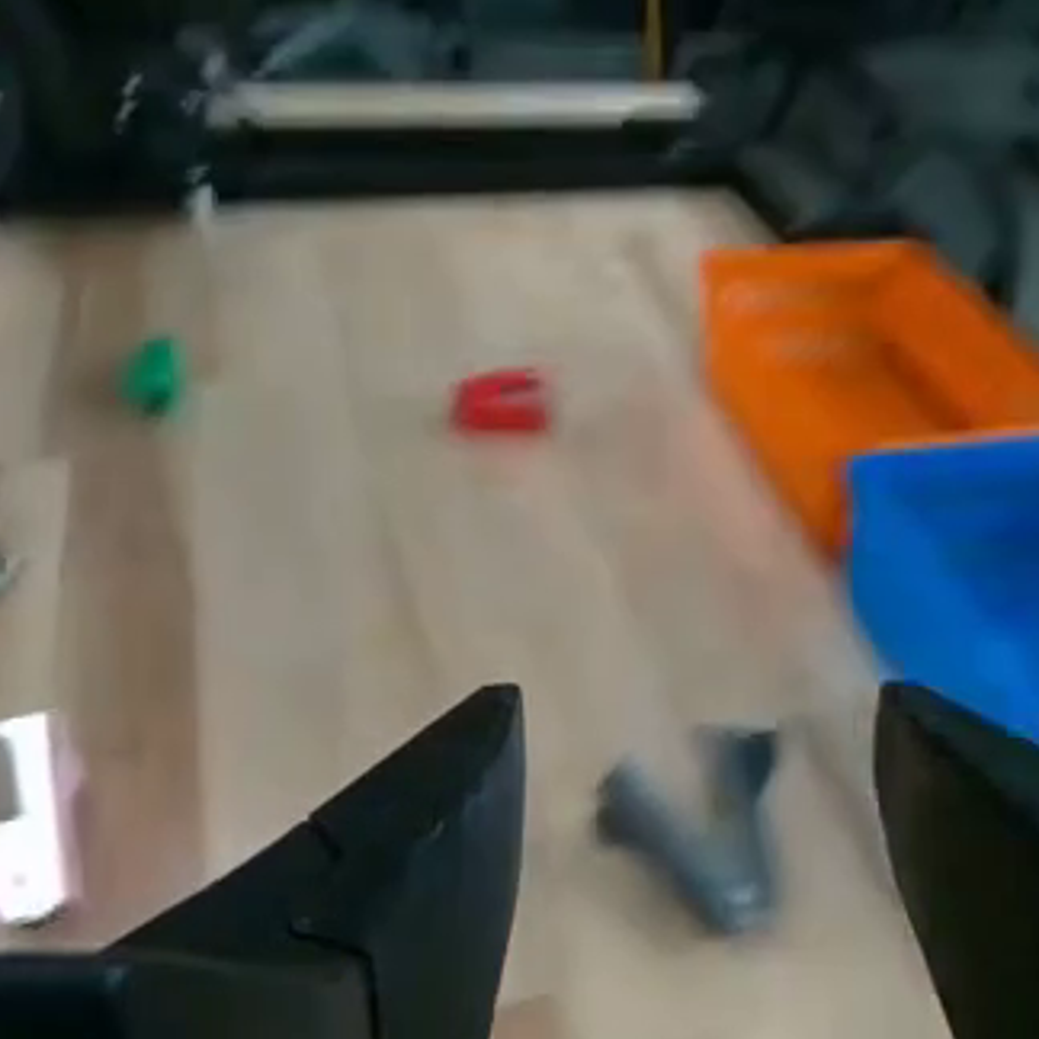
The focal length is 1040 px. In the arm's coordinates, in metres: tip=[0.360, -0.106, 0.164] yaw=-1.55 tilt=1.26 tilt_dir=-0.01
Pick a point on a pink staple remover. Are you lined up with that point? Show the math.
Pink staple remover: at (8, 861)
Spot straight below the gripper: below the picture
Gap right in the picture ~ -0.151 m
Gap up in the picture ~ 0.080 m
Picture right, in the arm's axes = (cos(yaw), sin(yaw)) = (cos(-1.55), sin(-1.55)) = (0.021, -1.000)
Picture up, in the arm's axes = (-sin(yaw), cos(yaw)) = (1.000, 0.021)
Move = gap right * picture right + gap up * picture up = -0.151 * (0.021, -1.000) + 0.080 * (1.000, 0.021) = (0.077, 0.153) m
New position = tip + move = (0.360, -0.106) + (0.077, 0.153) = (0.437, 0.047) m
Length of the move = sqrt(0.077**2 + 0.153**2) = 0.171 m
Lined up (within 0.02 m)? 0.171 >= 0.02, so no
